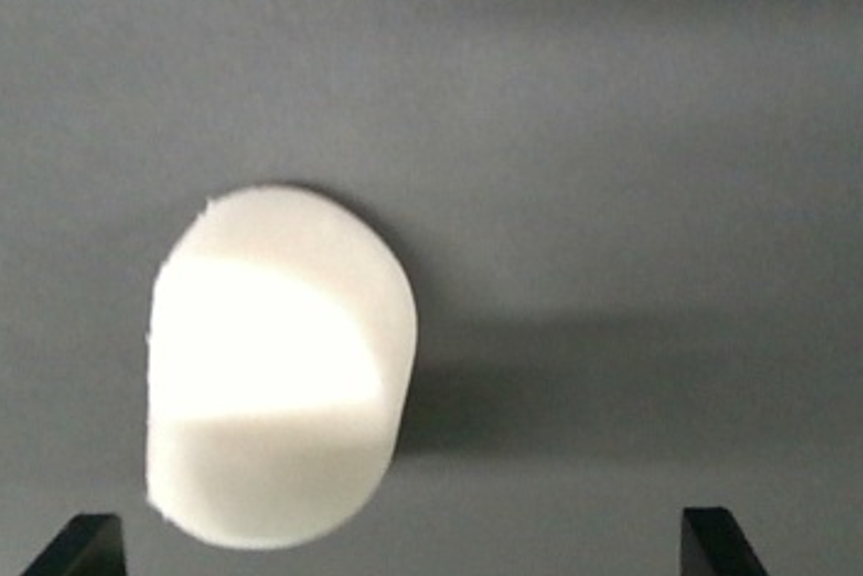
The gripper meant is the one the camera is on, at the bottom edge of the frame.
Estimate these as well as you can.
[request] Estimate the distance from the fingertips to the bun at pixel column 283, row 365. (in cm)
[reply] 4.3 centimetres
